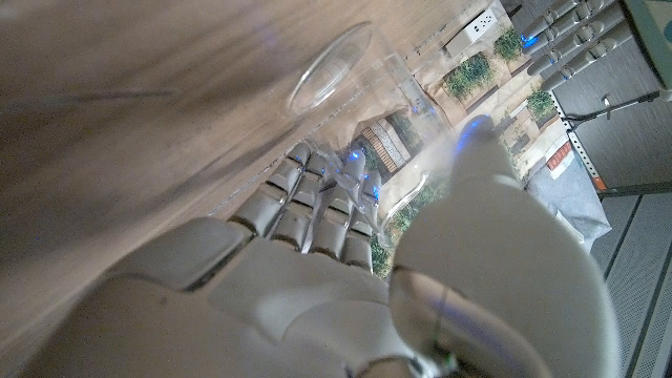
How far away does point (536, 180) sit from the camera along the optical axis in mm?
774

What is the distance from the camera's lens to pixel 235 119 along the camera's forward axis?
9.8 cm

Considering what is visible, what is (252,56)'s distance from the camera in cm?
7.1

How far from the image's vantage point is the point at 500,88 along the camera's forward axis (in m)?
0.768

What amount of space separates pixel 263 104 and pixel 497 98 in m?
0.887

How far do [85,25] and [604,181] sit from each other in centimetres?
277.1

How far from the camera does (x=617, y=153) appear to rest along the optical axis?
167.3 centimetres

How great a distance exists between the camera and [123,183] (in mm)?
78

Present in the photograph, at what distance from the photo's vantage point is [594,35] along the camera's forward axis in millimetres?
269

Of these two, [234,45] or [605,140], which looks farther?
[605,140]

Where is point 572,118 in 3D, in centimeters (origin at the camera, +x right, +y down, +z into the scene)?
(171.1, -53.7, 171.5)

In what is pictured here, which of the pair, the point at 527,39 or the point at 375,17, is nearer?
the point at 375,17

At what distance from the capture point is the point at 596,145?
1.721 meters

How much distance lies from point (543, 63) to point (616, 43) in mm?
62

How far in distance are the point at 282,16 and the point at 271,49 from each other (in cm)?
1.1

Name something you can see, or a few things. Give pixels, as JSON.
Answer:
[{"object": "clear glass beaker", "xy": [357, 96]}]

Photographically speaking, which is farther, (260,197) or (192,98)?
(260,197)

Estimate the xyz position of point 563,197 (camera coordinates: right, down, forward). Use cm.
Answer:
(78.2, 0.3, 81.7)
